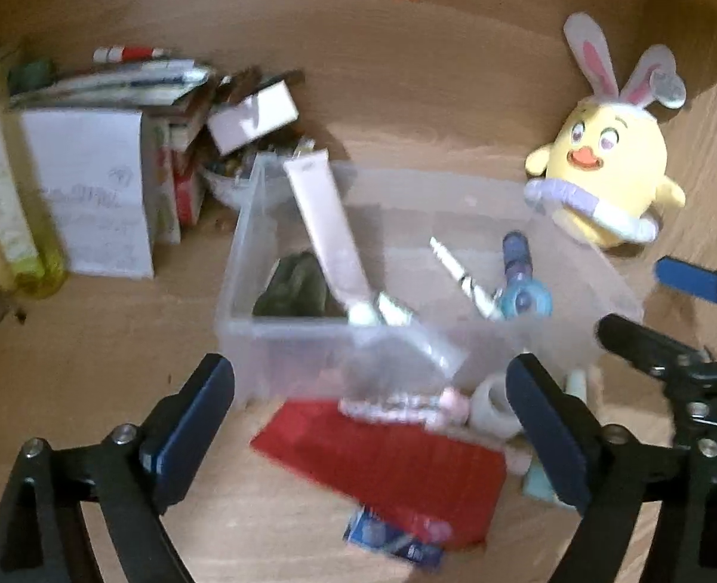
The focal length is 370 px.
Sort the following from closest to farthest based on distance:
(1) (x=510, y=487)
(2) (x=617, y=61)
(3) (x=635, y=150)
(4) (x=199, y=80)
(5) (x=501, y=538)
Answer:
(5) (x=501, y=538) → (1) (x=510, y=487) → (4) (x=199, y=80) → (3) (x=635, y=150) → (2) (x=617, y=61)

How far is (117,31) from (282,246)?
0.280 m

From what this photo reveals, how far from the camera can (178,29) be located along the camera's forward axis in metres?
0.250

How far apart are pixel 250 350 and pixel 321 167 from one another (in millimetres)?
154

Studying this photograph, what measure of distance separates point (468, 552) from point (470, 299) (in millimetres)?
193

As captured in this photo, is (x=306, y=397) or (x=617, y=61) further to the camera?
(x=617, y=61)

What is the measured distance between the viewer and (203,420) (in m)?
0.089

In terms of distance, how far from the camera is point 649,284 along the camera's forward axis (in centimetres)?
35.0

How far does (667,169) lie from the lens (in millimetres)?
316

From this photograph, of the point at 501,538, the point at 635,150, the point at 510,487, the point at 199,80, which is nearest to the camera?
the point at 501,538

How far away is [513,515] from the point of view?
168 millimetres

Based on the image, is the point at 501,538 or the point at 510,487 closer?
the point at 501,538

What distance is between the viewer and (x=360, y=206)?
29.6 cm

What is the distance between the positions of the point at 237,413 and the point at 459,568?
5.94 inches

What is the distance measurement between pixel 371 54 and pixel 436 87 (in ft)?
0.271

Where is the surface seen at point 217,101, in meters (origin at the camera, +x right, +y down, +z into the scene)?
(-0.126, -0.163, 0.274)

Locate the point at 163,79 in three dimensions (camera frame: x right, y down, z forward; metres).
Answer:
(-0.144, -0.149, 0.205)

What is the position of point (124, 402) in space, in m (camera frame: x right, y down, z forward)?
(-0.143, 0.071, 0.184)

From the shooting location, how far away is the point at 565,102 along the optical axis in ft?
1.225

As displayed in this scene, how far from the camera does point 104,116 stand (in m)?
0.168

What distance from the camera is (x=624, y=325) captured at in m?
0.132

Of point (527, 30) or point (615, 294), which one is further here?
point (527, 30)

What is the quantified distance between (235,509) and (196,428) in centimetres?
10.8
